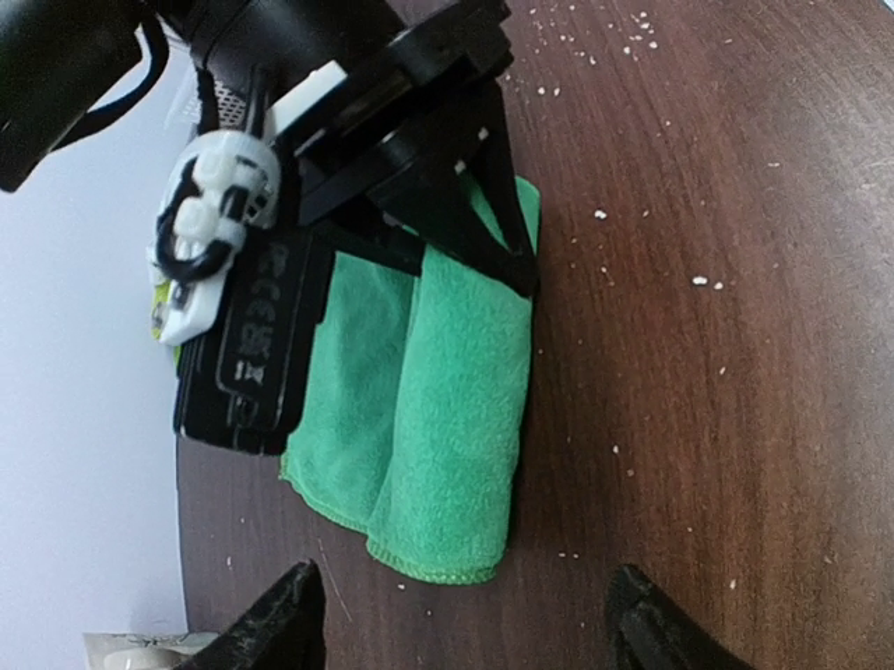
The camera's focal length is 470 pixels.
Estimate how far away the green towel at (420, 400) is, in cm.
16.1
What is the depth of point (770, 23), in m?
0.131
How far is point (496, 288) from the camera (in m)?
0.159
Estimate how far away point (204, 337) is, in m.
0.082
